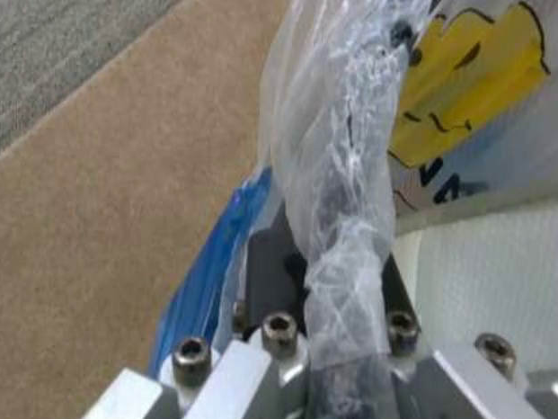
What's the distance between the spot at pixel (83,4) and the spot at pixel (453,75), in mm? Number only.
585
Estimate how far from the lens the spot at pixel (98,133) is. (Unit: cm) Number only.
52.4
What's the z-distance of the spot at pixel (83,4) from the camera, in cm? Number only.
60.7
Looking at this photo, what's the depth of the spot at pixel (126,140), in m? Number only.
0.532
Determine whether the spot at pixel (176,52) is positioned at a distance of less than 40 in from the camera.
yes
